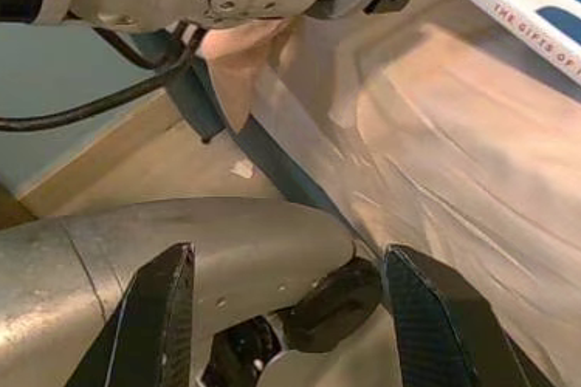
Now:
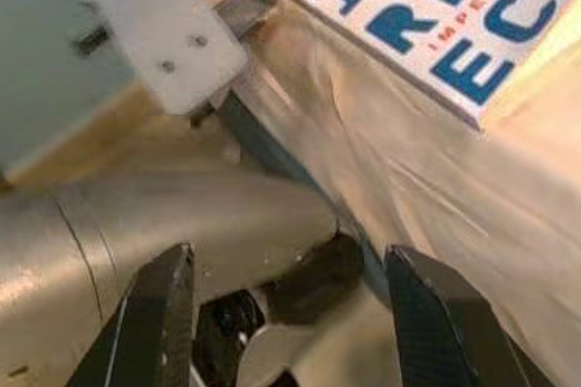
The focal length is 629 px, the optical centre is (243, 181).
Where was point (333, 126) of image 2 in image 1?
[355, 149]
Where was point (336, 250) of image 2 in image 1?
[354, 274]
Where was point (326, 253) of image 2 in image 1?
[343, 277]
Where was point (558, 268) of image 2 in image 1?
out of view
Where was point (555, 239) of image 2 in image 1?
out of view
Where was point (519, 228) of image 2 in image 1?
[559, 262]
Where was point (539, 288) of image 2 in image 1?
[580, 324]
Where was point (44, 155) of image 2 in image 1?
[55, 172]
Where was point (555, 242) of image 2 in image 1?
out of view
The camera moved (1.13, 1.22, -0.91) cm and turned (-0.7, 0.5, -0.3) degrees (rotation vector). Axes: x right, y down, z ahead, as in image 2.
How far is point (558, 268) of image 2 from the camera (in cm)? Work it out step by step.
Match in image 1: out of view, so can't triangulate
Estimated depth ~ 29.2 cm
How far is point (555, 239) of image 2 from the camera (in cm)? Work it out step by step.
Match in image 1: out of view, so can't triangulate
Estimated depth ~ 28.8 cm
